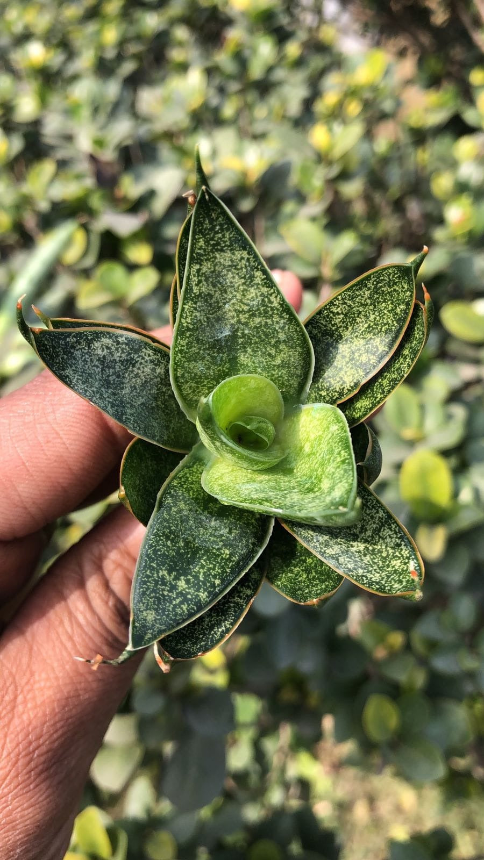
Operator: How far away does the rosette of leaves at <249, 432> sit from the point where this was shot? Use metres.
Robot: 0.107 metres.
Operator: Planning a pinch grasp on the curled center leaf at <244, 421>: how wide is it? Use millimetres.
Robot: 13 millimetres.
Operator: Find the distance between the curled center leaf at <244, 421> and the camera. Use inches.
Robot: 4.1 inches.
